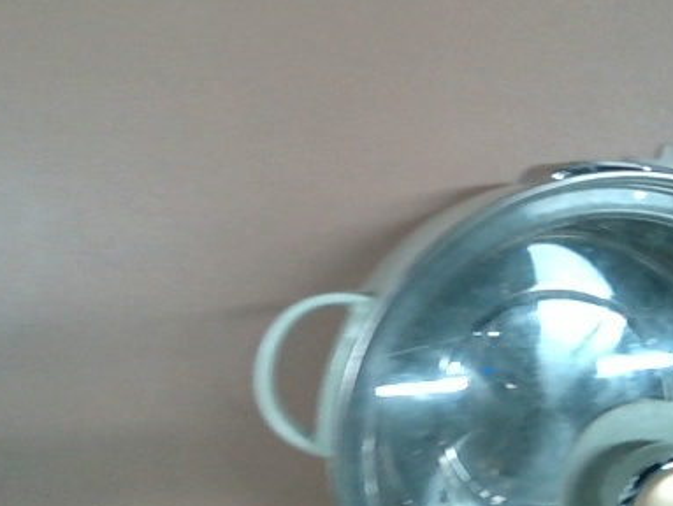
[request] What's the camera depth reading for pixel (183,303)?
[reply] 41 centimetres
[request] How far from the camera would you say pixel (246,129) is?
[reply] 41 centimetres
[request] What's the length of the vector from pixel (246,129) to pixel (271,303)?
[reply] 10 centimetres
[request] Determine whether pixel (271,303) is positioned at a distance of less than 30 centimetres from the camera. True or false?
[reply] false
